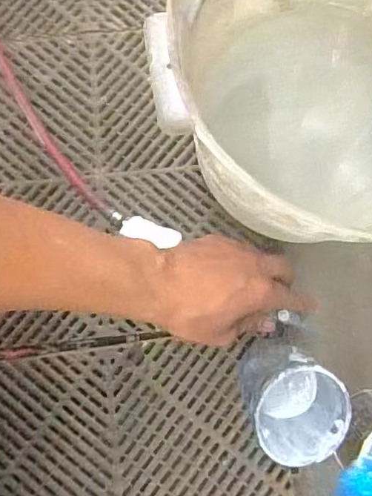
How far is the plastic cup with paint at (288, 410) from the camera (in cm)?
45.7
